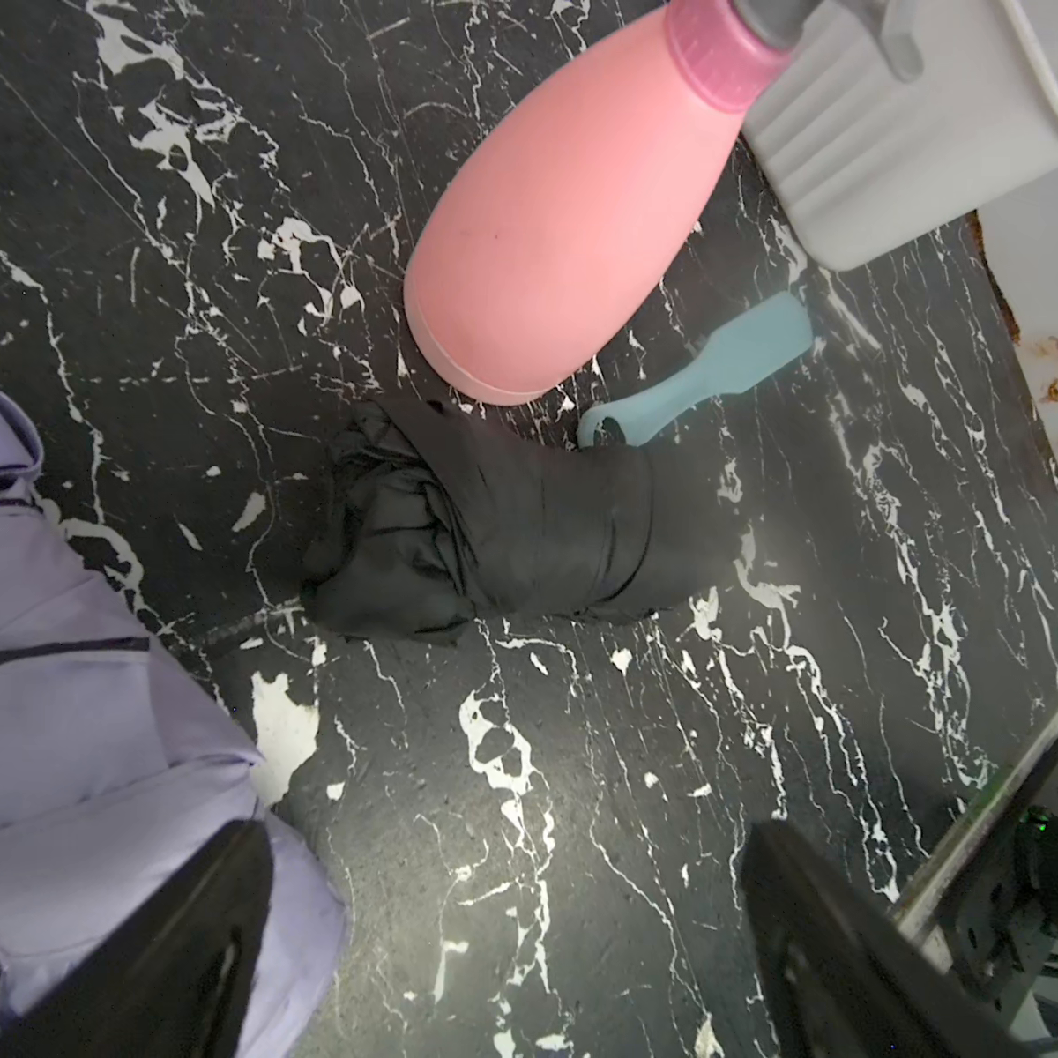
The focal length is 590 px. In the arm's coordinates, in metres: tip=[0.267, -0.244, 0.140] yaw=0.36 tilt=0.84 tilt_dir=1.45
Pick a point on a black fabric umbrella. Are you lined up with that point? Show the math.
Black fabric umbrella: pixel (480, 523)
Where the gripper would land if it went straight down: (343, 758)
Error right in the image ≈ 0.022 m
Error up in the image ≈ 0.068 m
Image right, in the arm's axes = (cos(yaw), sin(yaw)) = (cos(0.36), sin(0.36)) = (0.936, 0.352)
Image up, in the arm's axes = (-sin(yaw), cos(yaw)) = (-0.352, 0.936)
Move = error right * image right + error up * image up = 0.022 * (0.936, 0.352) + 0.068 * (-0.352, 0.936) = (-0.003, 0.071) m
Goal = tip + move = (0.267, -0.244) + (-0.003, 0.071) = (0.264, -0.173) m
Distance to move = sqrt((-0.003)^2 + 0.071^2) = 0.071 m
Lined up (within 0.02 m)? 0.071 >= 0.02, so no
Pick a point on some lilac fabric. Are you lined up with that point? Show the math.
Lilac fabric: pixel (39, 751)
Where the gripper would land if it went straight down: (343, 758)
Error right in the image ≈ -0.077 m
Error up in the image ≈ 0.010 m
Image right, in the arm's axes = (cos(yaw), sin(yaw)) = (cos(0.36), sin(0.36)) = (0.936, 0.352)
Image up, in the arm's axes = (-sin(yaw), cos(yaw)) = (-0.352, 0.936)
Move = error right * image right + error up * image up = -0.077 * (0.936, 0.352) + 0.010 * (-0.352, 0.936) = (-0.076, -0.018) m
Goal = tip + move = (0.267, -0.244) + (-0.076, -0.018) = (0.191, -0.262) m
Distance to move = sqrt((-0.076)^2 + (-0.018)^2) = 0.078 m
Lined up (within 0.02 m)? 0.078 >= 0.02, so no
